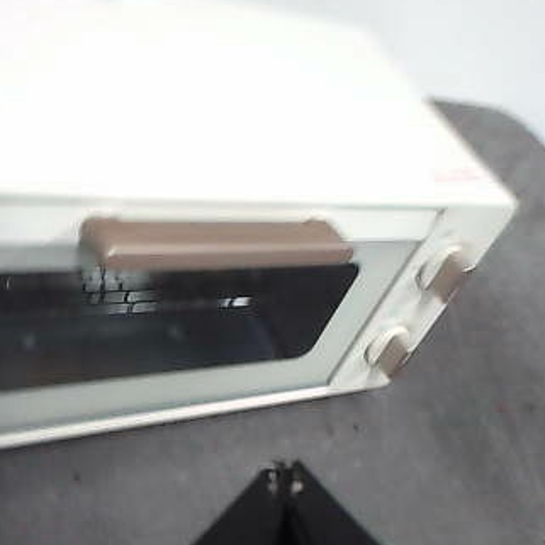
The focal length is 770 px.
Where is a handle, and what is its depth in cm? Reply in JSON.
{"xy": [123, 245], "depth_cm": 32.3}
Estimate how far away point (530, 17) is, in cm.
106.7
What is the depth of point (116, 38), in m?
0.420
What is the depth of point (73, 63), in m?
0.384
